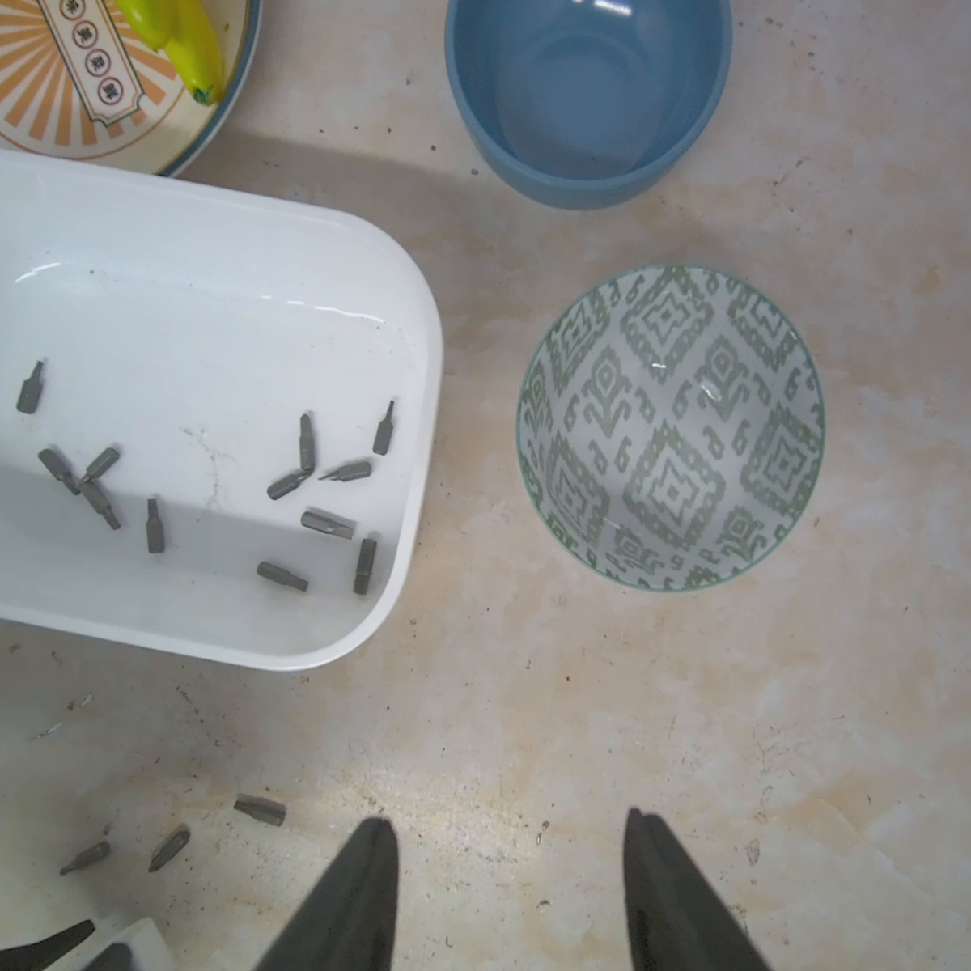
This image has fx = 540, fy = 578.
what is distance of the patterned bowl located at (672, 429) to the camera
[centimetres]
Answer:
25.6 cm
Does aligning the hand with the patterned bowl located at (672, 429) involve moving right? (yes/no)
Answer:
yes
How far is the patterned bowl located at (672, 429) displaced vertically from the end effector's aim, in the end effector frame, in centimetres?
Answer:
0.4 cm up
